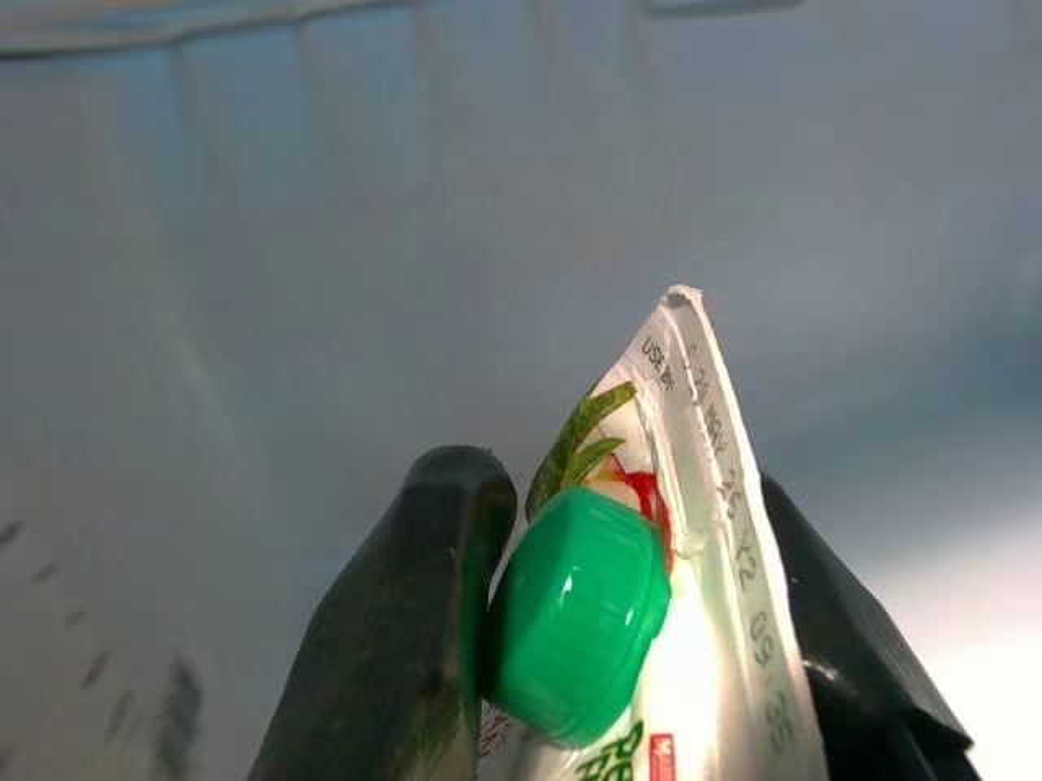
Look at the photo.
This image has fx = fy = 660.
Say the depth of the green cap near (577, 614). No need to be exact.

6 cm.

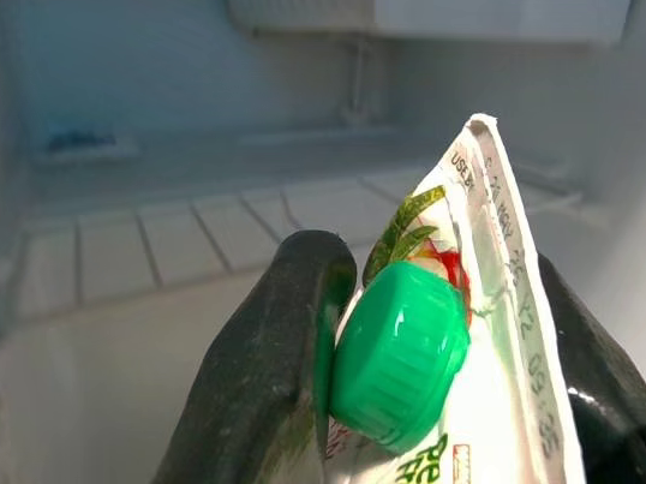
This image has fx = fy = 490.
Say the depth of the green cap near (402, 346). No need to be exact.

7 cm.

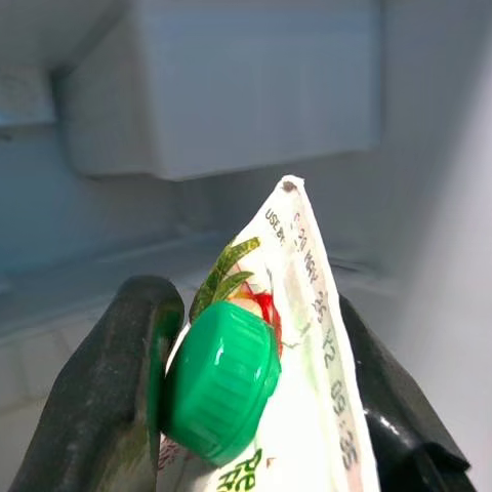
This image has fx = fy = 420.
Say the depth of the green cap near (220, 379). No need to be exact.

7 cm.

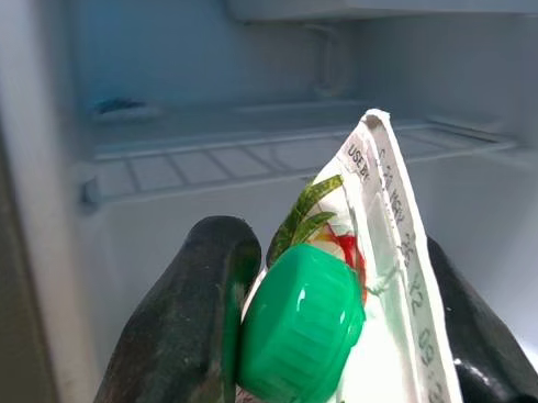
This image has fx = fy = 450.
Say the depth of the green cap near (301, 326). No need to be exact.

7 cm.

